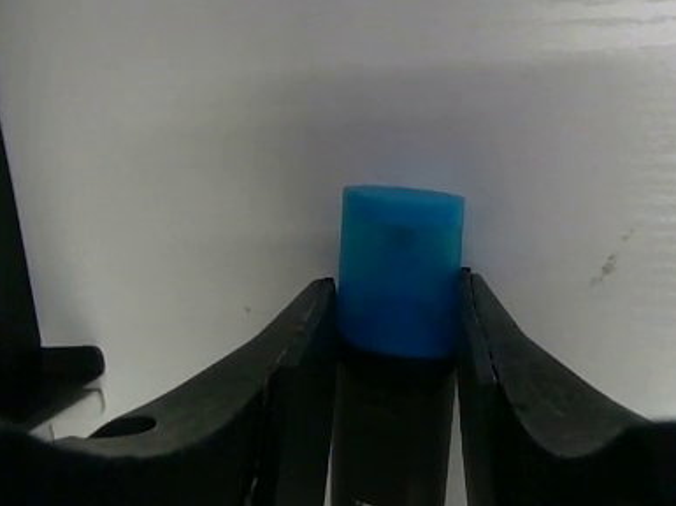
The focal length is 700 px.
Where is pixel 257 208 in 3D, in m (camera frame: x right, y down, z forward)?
(-0.018, -0.011, 0.165)

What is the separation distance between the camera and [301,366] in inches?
3.96

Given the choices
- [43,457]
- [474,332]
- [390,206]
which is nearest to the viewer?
[43,457]

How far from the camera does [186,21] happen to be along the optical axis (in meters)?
0.160

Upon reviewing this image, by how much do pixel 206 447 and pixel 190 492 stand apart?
0.041 ft

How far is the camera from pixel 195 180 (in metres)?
0.168

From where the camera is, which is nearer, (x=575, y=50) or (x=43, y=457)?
(x=43, y=457)

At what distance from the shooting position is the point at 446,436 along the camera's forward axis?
0.139m

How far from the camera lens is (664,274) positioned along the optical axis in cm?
13.9

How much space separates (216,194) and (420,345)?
65 mm

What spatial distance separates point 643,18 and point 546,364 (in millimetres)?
79

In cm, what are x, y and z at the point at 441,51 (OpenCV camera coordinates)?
(2.2, -4.3, 14.3)

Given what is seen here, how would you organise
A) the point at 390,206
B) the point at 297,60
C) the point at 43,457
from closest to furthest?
1. the point at 43,457
2. the point at 390,206
3. the point at 297,60

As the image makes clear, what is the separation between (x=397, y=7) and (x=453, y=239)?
5.2cm

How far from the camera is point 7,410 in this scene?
0.537 feet

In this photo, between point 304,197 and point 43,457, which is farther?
point 304,197

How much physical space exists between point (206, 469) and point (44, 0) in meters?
0.149

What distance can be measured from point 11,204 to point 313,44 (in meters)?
0.089

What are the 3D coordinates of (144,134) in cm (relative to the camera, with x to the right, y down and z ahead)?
(-4.6, -2.8, 17.0)

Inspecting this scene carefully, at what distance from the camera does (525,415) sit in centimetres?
7.4

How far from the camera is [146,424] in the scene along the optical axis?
0.254ft

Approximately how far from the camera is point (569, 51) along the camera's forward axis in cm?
13.5
